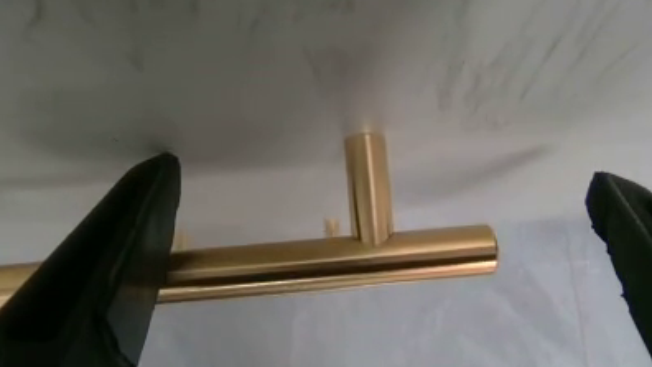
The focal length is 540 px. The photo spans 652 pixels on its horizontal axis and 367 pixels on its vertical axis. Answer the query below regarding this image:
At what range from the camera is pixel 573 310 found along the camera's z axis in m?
0.521

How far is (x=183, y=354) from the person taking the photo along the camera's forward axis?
50.2 centimetres

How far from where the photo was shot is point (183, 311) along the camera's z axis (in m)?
0.508

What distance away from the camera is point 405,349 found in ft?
1.671

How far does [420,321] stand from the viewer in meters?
0.514

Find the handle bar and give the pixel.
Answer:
[318, 260]

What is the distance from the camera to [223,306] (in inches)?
20.09

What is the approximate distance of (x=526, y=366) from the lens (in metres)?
0.511
